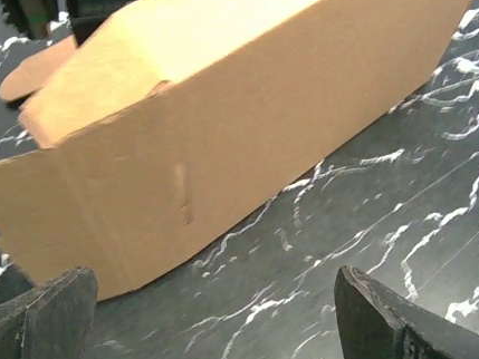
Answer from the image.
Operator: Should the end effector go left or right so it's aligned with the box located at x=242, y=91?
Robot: right
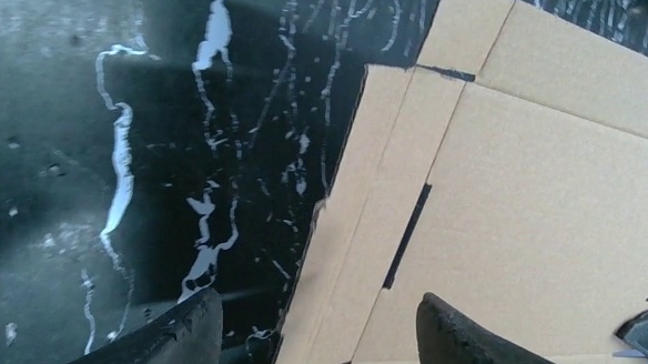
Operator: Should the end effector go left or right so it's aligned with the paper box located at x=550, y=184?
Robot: right
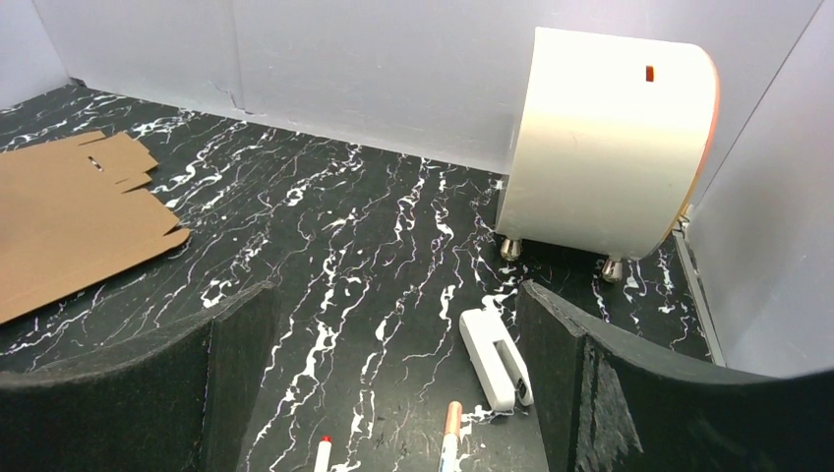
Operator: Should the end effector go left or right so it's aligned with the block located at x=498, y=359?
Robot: right
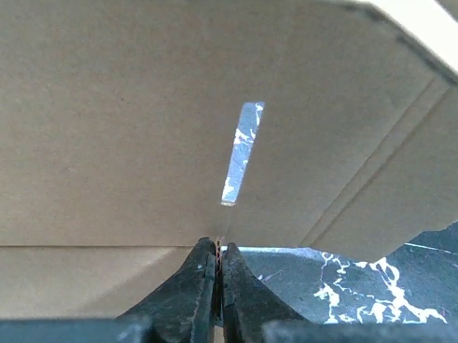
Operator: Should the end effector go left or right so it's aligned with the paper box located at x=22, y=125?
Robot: left
